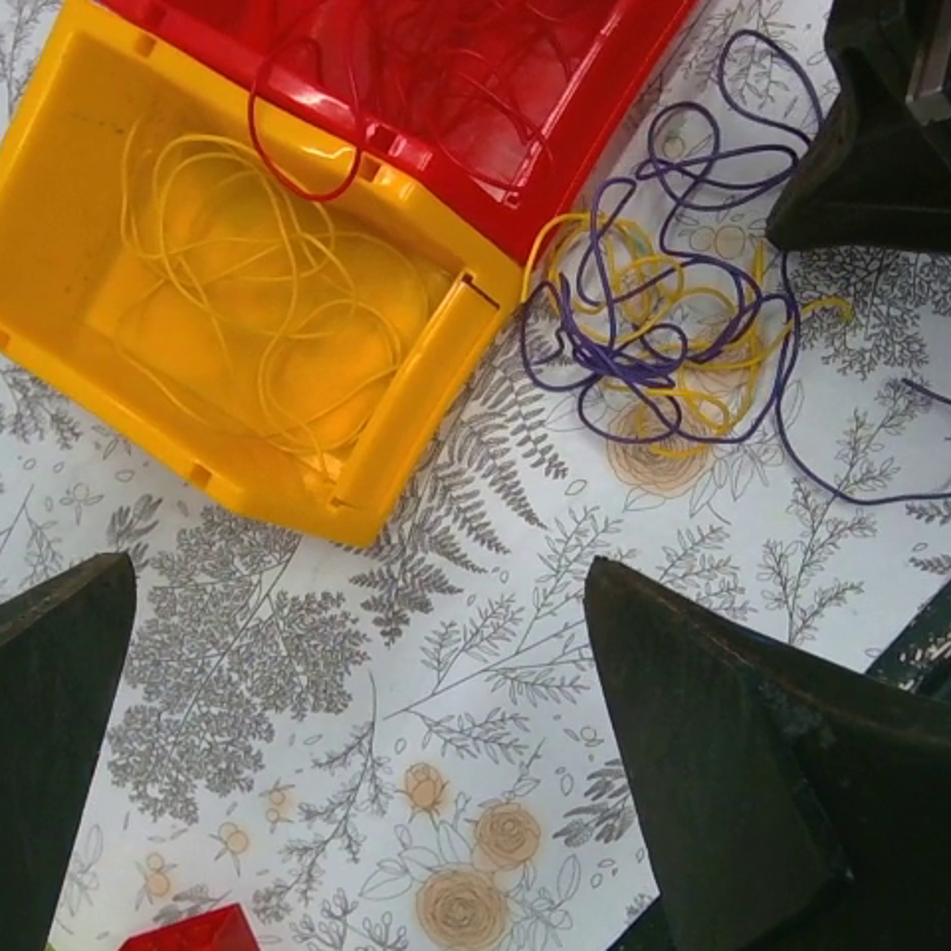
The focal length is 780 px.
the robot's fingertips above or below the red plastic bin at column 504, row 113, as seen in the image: below
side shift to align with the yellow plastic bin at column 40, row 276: left: 129 millimeters
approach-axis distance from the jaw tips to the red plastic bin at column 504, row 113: 224 millimeters
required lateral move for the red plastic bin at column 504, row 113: right
